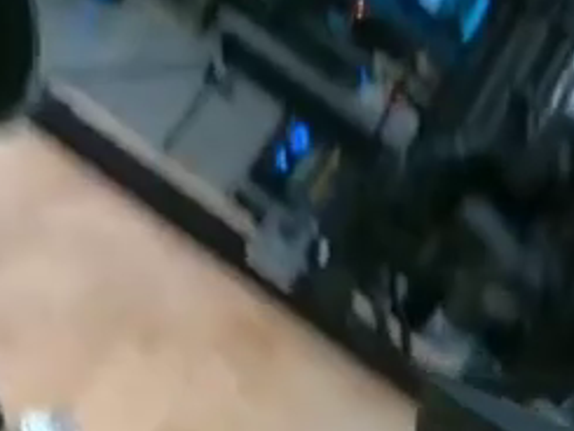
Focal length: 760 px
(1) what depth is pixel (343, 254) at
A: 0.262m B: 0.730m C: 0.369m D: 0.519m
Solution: B: 0.730m
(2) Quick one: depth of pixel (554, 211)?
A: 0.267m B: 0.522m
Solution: B: 0.522m
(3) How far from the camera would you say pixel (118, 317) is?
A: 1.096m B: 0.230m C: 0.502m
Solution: C: 0.502m
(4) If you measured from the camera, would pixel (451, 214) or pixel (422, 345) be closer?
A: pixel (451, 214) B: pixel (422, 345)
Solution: A: pixel (451, 214)
